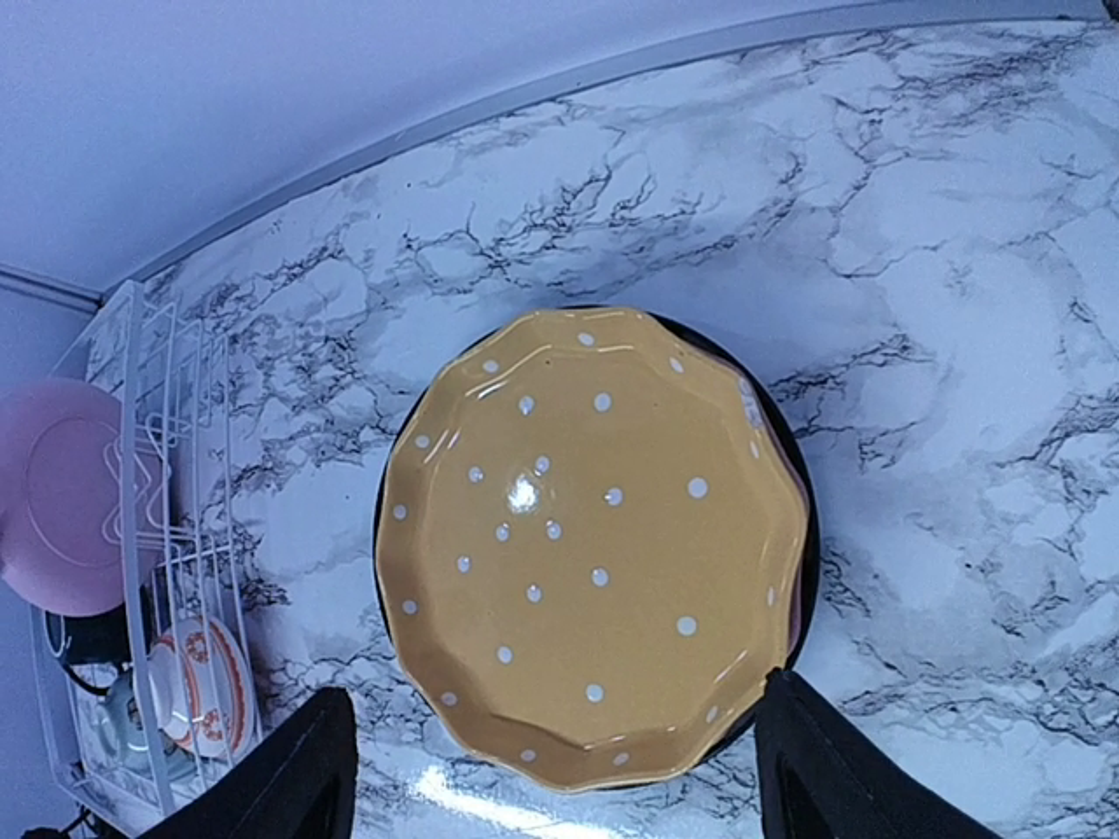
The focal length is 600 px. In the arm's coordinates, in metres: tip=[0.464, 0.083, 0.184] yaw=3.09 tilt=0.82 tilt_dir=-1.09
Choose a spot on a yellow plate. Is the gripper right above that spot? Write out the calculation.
Yellow plate: at (595, 544)
Where the gripper would land: (716, 625)
Error right in the picture: about -0.049 m
Error up in the picture: about 0.031 m
Picture right, in the arm's axes = (cos(yaw), sin(yaw)) = (cos(3.09), sin(3.09)) = (-0.999, 0.052)
Picture up, in the arm's axes = (-sin(yaw), cos(yaw)) = (-0.052, -0.999)
Move = error right * picture right + error up * picture up = -0.049 * (-0.999, 0.052) + 0.031 * (-0.052, -0.999) = (0.047, -0.034) m
Target = tip + move = (0.464, 0.083) + (0.047, -0.034) = (0.511, 0.049) m
Distance to move = sqrt(0.047^2 + (-0.034)^2) = 0.058 m
Lined up (within 0.02 m)? 0.058 >= 0.02, so no
